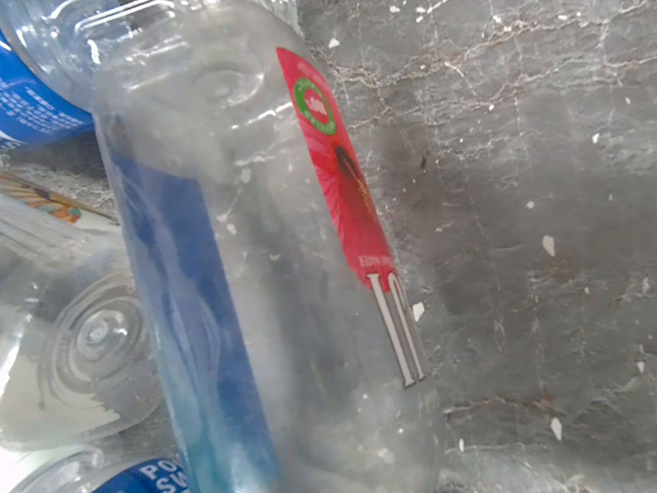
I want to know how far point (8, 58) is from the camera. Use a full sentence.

Point (8, 58) is at a depth of 7.2 inches.

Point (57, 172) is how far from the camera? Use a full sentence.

Along the camera's viewing axis, point (57, 172) is 9.8 inches out.

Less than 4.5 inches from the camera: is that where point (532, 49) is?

No

